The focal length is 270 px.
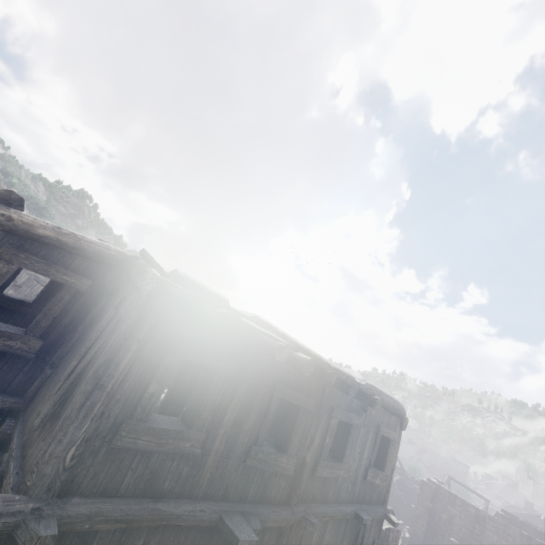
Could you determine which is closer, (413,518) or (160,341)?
(160,341)

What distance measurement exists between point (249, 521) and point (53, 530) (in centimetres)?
296

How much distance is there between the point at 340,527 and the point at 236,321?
254 inches

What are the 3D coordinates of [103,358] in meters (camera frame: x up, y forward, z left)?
(-1.10, 3.47, 2.15)

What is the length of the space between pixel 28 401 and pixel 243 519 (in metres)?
4.00

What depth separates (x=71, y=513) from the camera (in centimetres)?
300

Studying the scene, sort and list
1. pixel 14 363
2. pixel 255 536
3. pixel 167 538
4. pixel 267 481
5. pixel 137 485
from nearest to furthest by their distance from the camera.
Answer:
pixel 137 485 → pixel 167 538 → pixel 255 536 → pixel 14 363 → pixel 267 481

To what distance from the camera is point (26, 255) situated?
4.52 meters

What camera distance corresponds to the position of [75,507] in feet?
10.0

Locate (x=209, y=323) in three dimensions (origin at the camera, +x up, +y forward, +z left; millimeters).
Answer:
(-583, 3133, 729)

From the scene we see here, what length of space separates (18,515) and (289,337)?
13.8 ft

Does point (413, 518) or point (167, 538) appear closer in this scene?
point (167, 538)

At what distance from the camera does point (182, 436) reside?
3.96 meters

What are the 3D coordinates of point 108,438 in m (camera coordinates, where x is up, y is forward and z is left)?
(-2.07, 3.38, 2.03)

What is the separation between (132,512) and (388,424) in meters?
7.29

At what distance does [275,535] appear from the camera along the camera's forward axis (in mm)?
5234

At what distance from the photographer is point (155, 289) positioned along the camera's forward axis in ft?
12.2

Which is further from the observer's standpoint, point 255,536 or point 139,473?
point 255,536

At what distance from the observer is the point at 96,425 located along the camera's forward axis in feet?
10.8

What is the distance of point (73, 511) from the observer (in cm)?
303

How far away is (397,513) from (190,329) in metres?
46.1

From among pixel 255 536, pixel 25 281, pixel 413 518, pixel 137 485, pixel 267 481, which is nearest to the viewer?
pixel 137 485

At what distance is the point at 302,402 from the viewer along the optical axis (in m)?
5.65
